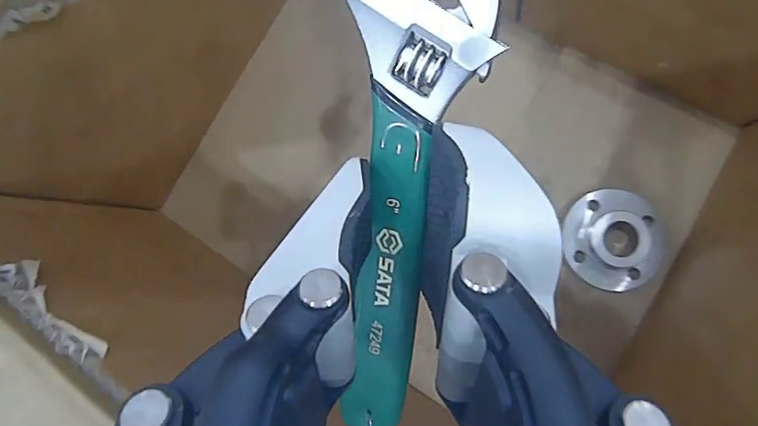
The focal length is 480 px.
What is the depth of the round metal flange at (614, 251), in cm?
26.4
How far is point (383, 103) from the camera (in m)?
0.119
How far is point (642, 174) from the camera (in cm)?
26.8
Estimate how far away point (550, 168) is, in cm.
28.0
